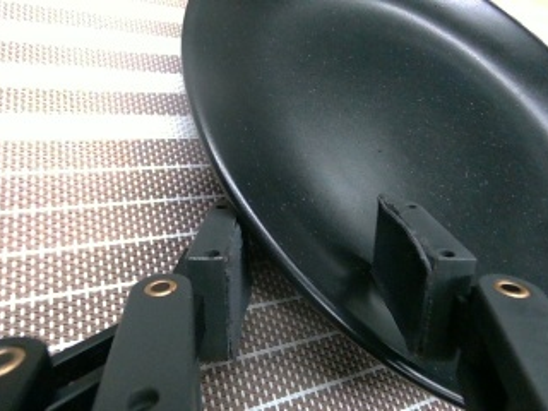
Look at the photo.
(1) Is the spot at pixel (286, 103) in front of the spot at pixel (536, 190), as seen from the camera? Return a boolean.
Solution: true
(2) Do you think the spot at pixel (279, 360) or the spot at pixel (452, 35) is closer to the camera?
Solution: spot at pixel (279, 360)
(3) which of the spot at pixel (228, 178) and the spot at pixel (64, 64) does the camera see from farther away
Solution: spot at pixel (64, 64)
